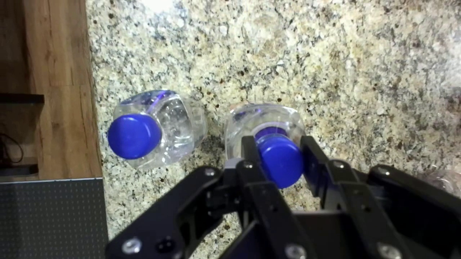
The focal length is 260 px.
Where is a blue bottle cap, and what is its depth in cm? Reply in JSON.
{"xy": [282, 163], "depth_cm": 15.5}
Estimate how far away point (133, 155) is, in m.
0.172
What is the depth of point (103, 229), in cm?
124.8
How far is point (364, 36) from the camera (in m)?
0.338
